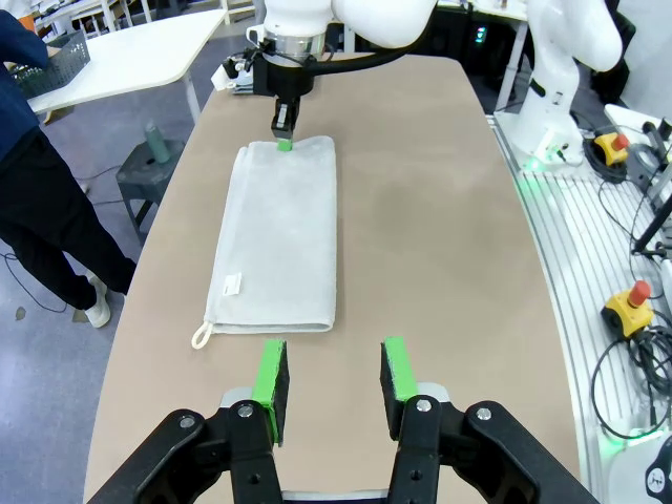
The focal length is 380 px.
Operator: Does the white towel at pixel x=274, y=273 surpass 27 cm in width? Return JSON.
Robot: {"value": false}
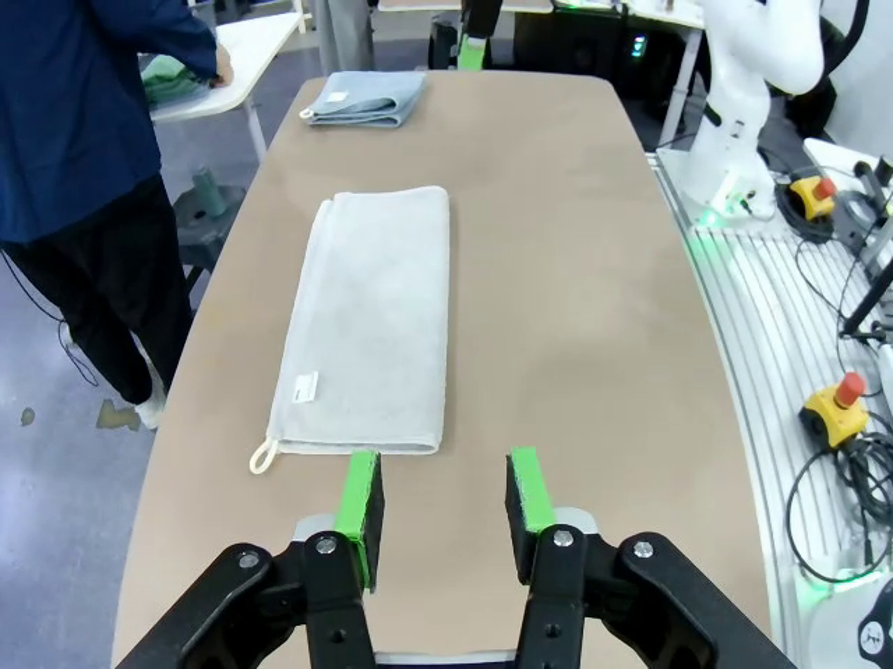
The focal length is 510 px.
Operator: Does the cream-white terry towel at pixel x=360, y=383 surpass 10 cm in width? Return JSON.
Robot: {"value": true}
